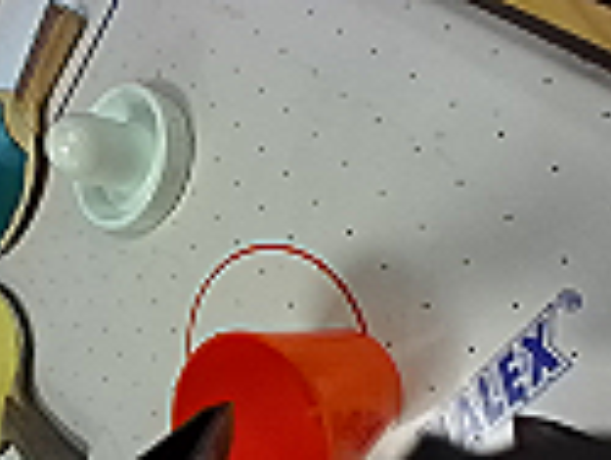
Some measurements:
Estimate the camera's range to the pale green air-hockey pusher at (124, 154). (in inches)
11 inches
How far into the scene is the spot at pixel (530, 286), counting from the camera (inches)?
7 inches
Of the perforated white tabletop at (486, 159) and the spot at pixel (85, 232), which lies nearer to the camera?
The perforated white tabletop at (486, 159)
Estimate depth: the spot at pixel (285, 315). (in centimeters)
24 centimeters
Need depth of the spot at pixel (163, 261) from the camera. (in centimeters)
30 centimeters
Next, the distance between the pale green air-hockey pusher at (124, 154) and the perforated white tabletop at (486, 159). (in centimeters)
22 centimeters
